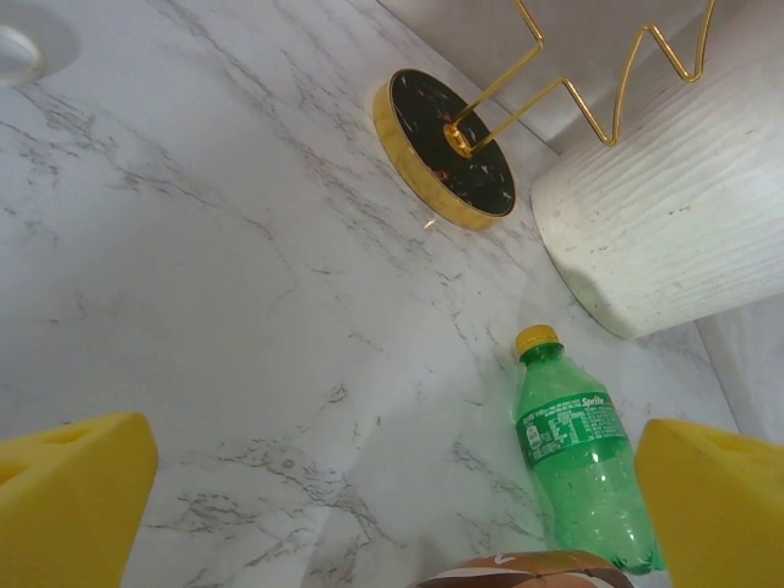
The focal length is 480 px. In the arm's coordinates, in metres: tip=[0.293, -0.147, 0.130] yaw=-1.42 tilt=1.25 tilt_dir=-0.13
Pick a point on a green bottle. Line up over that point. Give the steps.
Green bottle: at (576, 446)
Spot straight below the gripper: (176, 523)
Offset right in the image ≈ 0.202 m
Offset up in the image ≈ 0.061 m
Image right, in the arm's axes = (cos(yaw), sin(yaw)) = (cos(-1.42), sin(-1.42)) = (0.150, -0.989)
Image up, in the arm's axes = (-sin(yaw), cos(yaw)) = (0.989, 0.150)
Move = offset right × image right + offset up × image up = 0.202 × (0.150, -0.989) + 0.061 × (0.989, 0.150) = (0.091, -0.191) m
Goal = tip + move = (0.293, -0.147) + (0.091, -0.191) = (0.384, -0.338) m
Length of the move = √(0.091² + (-0.191)²) = 0.212 m
Lined up already (within 0.02 m)? 0.212 ≥ 0.02, so no
